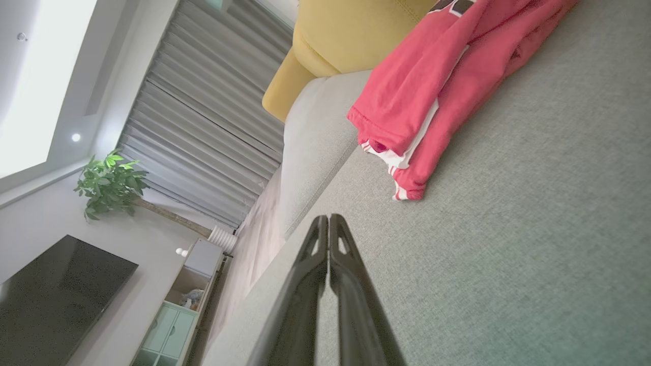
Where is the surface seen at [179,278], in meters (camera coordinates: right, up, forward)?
(-1.543, -0.792, 2.619)

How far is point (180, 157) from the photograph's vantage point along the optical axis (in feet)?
11.66

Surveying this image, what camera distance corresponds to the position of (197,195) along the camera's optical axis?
3.82 m

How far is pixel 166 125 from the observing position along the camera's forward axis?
3352 millimetres

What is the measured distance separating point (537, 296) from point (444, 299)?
0.05 m

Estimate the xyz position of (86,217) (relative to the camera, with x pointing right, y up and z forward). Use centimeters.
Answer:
(-261.4, -15.0, 265.9)

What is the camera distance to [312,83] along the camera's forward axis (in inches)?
84.41

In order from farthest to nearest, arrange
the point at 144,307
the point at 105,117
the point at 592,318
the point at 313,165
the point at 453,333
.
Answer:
the point at 105,117, the point at 144,307, the point at 313,165, the point at 453,333, the point at 592,318

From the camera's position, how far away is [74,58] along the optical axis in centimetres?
226.9

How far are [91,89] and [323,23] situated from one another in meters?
3.37

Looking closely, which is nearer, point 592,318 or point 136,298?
point 592,318

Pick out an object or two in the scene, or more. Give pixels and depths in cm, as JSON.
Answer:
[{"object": "dark television", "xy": [56, 290], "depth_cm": 190.2}, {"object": "potted plant", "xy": [110, 183], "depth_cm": 270.3}, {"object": "red garment", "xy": [438, 93], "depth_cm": 21.9}]

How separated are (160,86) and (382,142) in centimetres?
389.4

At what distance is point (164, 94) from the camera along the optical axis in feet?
10.46

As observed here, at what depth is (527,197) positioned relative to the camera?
0.486ft

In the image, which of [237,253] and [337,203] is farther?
[237,253]

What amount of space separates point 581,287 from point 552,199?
0.05 metres

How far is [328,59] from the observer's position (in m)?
1.35
